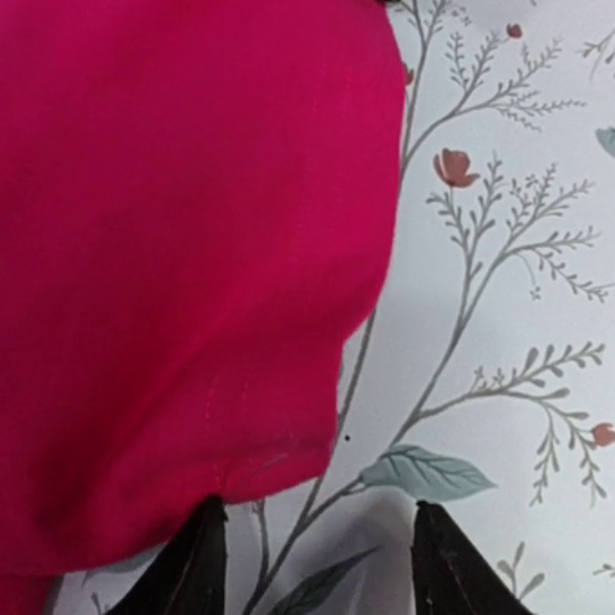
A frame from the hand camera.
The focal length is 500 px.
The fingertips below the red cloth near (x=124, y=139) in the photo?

Yes.

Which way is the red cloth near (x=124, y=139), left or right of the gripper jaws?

left

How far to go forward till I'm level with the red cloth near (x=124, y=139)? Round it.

Roughly 2 inches.

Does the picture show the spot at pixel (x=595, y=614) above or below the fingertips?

Below.

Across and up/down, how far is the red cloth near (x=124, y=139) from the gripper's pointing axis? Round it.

Left by 2 inches and up by 3 inches.

